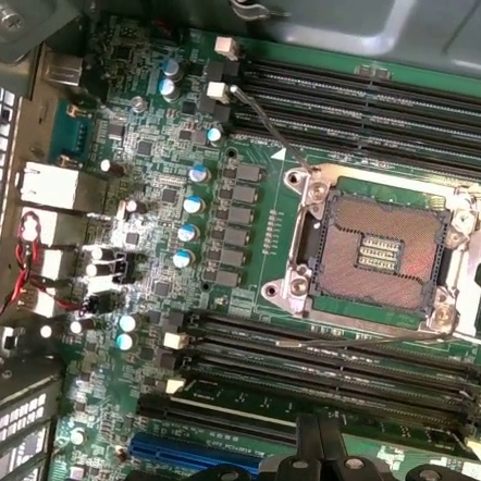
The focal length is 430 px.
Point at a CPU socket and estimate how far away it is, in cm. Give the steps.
Location: (409, 260)
Edges: (293, 236), (474, 272)
Size in the image = √((474 − 293)² + (272 − 236)²) = 185 px
Real size ≈ 8.6 cm
Depth = focal length × real size / size in the image = 430 × 8.6 / 185 = 20.0 cm
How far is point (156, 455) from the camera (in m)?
0.206
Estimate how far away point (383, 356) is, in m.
0.206
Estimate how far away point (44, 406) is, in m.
0.206
